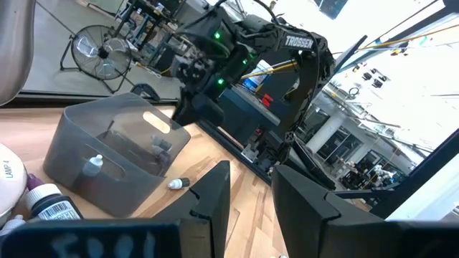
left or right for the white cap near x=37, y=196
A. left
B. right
A
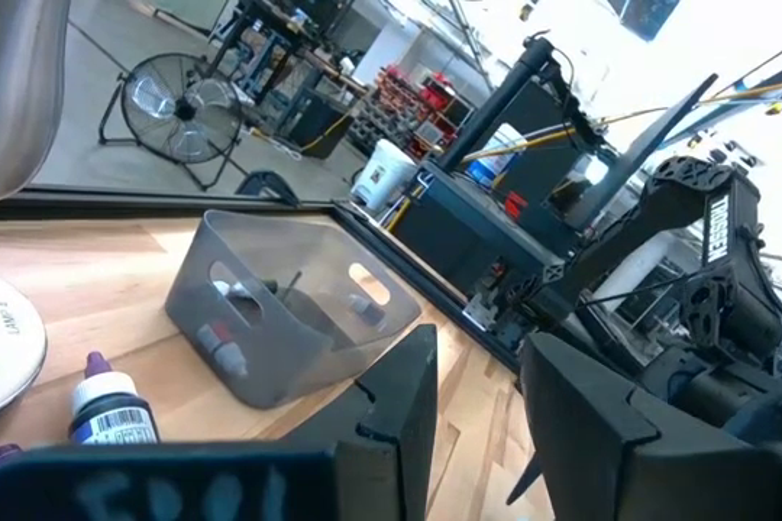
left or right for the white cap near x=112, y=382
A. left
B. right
A
